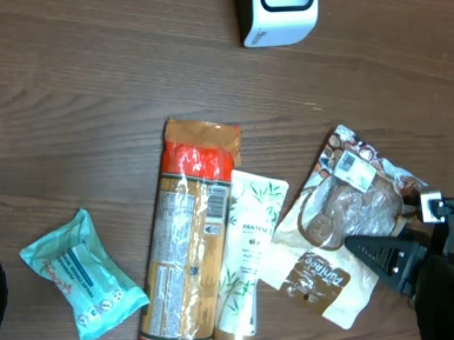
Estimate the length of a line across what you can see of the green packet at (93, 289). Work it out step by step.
Real size ≈ 12.3 cm
Endpoints: (53, 232), (117, 323)
Apparent size = sqrt((117 - 53)^2 + (323 - 232)^2) = 111 px
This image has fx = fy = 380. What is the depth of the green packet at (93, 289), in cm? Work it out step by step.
Depth = focal length * real size / apparent size = 380 * 12.3 / 111 = 42.1 cm
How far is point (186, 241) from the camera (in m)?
0.442
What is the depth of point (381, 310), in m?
0.528
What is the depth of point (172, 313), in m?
0.426
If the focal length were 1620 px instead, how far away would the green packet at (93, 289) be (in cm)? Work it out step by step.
Depth = focal length * real size / apparent size = 1620 * 12.3 / 111 = 179.5 cm
